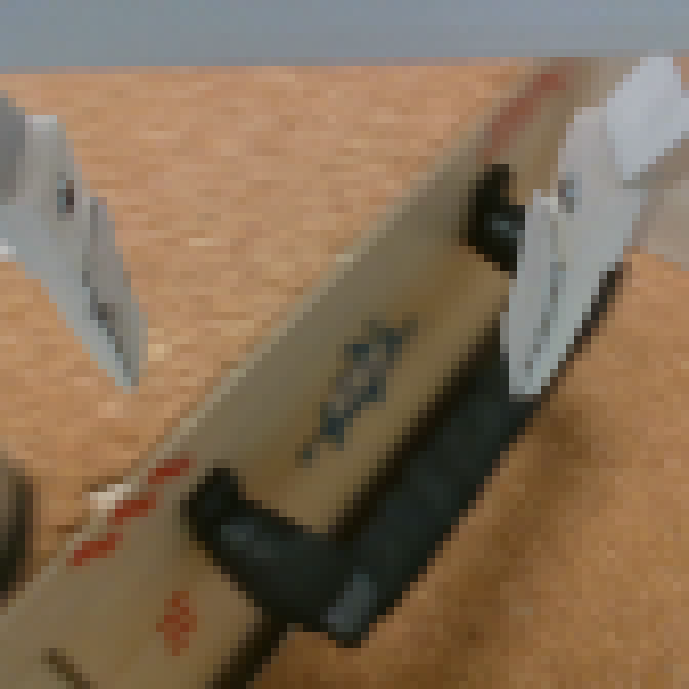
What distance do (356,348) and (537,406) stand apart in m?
0.080

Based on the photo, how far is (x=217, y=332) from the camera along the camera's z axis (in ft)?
0.953

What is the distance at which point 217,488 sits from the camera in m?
0.309

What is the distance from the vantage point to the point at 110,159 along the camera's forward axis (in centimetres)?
34.0

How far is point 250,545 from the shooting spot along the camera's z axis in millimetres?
311

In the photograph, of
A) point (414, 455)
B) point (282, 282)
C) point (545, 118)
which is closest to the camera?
point (282, 282)

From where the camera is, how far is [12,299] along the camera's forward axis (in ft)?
0.984

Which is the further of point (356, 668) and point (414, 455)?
point (414, 455)

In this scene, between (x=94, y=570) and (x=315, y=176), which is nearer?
(x=94, y=570)

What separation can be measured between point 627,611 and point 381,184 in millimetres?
267

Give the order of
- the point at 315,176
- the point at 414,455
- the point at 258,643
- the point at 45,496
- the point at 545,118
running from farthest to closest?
the point at 414,455 > the point at 258,643 > the point at 545,118 > the point at 315,176 > the point at 45,496

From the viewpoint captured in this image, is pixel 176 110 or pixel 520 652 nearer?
pixel 176 110

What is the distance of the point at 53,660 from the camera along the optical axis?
281 millimetres

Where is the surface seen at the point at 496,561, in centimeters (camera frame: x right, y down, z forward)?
(7.7, 11.6, 46.6)

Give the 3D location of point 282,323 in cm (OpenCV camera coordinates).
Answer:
(-2.4, -0.8, 29.8)

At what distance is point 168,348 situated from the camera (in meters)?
0.286

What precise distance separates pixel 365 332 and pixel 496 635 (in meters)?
0.184

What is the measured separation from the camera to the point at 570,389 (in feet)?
1.718

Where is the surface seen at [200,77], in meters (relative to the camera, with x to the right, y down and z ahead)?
(-0.064, -0.114, 0.368)

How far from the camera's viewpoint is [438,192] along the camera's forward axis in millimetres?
352

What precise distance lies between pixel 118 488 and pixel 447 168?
0.179 meters

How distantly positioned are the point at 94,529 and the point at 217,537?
65 millimetres

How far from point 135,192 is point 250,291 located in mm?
67
